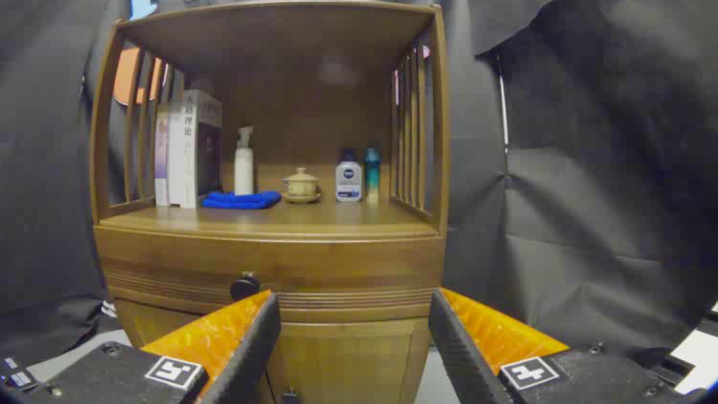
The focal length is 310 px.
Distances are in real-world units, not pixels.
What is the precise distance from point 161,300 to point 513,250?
0.968 metres

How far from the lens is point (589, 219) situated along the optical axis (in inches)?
25.82

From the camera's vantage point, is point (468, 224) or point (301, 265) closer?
point (301, 265)

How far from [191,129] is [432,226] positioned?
1.638ft

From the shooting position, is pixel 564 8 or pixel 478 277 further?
pixel 478 277

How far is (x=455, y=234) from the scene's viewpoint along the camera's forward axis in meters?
1.055

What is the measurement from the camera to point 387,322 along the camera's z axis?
0.433 metres

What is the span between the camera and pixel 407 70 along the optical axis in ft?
1.791

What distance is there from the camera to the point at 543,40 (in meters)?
0.718

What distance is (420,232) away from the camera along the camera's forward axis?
0.427 m

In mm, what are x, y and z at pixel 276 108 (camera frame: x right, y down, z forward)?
(-204, -262, 706)

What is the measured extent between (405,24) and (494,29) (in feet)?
2.218

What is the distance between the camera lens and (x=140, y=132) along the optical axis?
0.483 m

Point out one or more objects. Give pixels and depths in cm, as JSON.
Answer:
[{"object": "countertop", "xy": [314, 220], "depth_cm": 51.6}, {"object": "knob", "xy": [244, 287], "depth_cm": 36.6}]

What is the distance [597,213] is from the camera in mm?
631

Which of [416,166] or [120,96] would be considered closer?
[416,166]

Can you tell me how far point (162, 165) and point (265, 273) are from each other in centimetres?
37.2

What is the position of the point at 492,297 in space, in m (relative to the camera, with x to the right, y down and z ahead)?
(0.483, 0.413, 0.999)
